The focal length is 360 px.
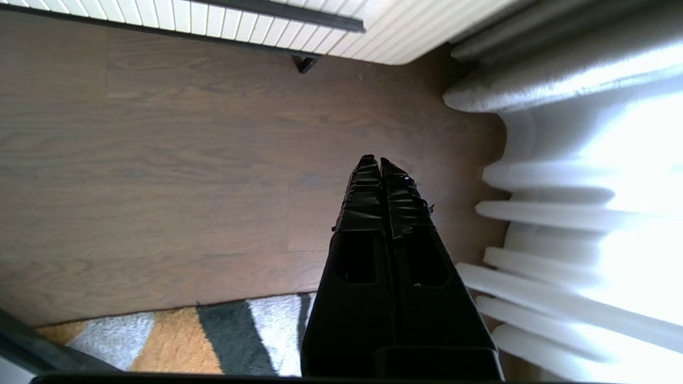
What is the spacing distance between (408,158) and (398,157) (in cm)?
2.8

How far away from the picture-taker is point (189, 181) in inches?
26.47

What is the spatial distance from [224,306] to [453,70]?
72.4cm

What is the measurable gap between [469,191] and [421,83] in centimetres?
28.4

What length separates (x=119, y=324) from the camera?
600 millimetres

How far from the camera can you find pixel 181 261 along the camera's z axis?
0.64 m

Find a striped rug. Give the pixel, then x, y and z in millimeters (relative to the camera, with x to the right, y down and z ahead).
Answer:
(180,339), at (-281, 256, 632)

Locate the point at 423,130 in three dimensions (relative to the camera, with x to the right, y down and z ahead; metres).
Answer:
(0.191, -0.143, 0.842)

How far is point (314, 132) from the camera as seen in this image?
0.75 m

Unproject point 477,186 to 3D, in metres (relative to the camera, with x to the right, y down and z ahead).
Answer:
(0.337, -0.013, 0.895)

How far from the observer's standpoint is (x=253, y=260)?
2.246 ft

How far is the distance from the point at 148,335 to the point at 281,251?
263 millimetres

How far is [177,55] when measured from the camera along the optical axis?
0.67 meters

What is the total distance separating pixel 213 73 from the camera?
27.00 inches

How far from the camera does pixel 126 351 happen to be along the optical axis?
0.60 m

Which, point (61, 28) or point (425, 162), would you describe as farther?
point (425, 162)

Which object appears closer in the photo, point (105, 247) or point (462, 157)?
point (105, 247)
